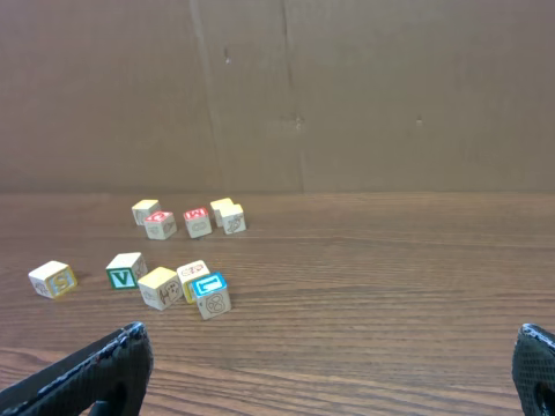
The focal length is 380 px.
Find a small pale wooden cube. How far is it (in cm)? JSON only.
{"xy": [51, 277], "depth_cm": 41.9}
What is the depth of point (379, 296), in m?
0.39
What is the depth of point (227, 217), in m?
0.52
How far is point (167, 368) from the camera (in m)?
0.32
